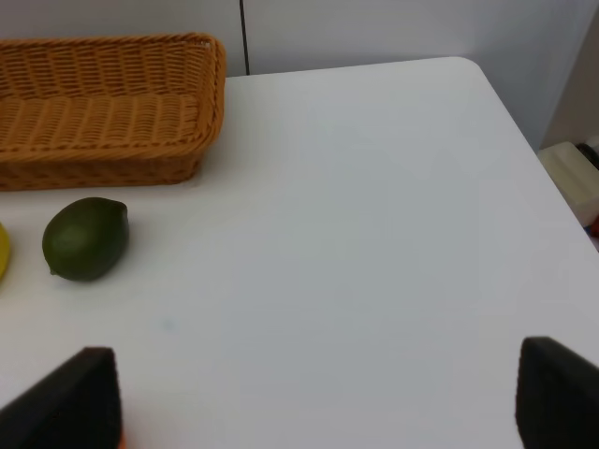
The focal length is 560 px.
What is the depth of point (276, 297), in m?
0.454
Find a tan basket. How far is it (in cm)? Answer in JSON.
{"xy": [103, 107], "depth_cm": 63.6}
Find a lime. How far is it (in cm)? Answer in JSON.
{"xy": [86, 238], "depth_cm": 44.4}
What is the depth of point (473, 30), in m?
0.681
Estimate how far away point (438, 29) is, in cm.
67.8
